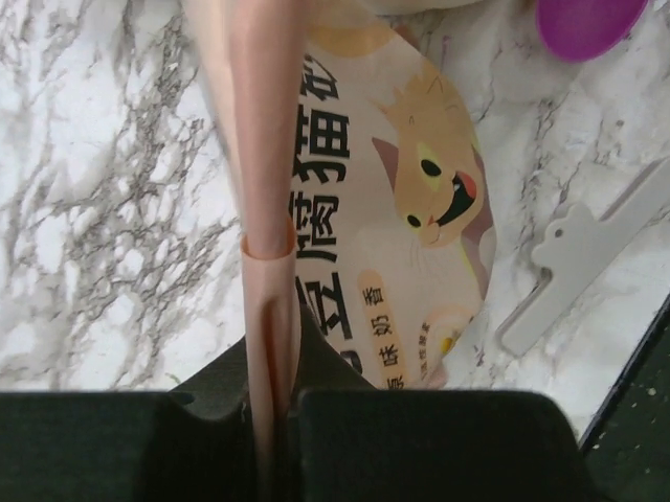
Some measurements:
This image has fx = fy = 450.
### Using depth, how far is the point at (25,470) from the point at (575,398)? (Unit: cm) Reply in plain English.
The point at (575,398) lies at a distance from the point at (25,470) of about 32.6 centimeters.

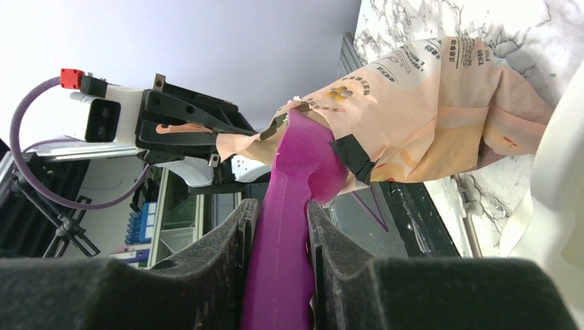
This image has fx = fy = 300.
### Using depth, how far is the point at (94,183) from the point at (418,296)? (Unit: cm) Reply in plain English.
The point at (418,296) lies at a distance from the point at (94,183) of about 354.9 centimeters.

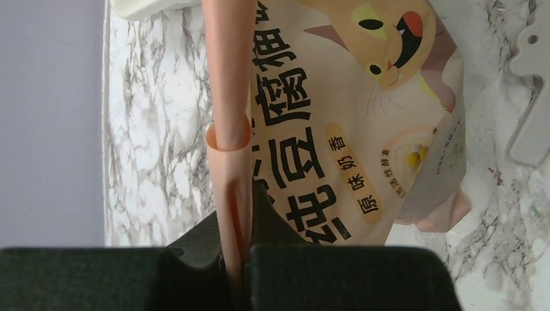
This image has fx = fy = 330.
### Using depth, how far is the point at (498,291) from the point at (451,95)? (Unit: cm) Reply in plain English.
The point at (451,95) lies at a distance from the point at (498,291) of about 16.8 centimeters.

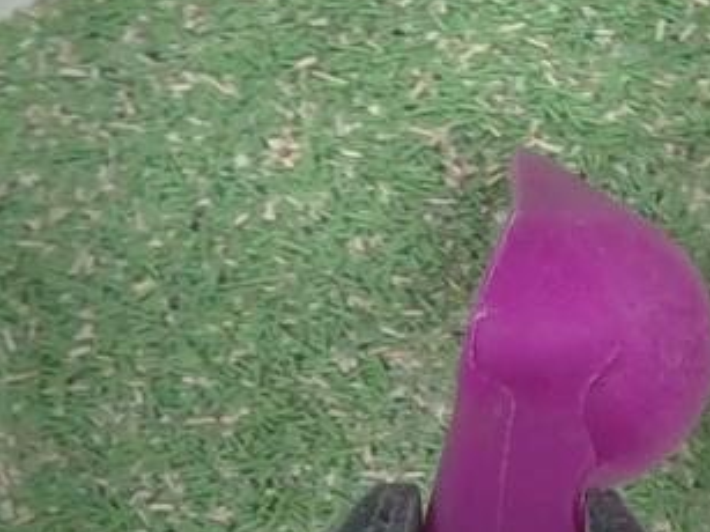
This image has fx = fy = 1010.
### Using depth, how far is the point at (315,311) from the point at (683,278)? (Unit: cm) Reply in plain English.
The point at (683,278) lies at a distance from the point at (315,311) of about 12.6 centimeters.

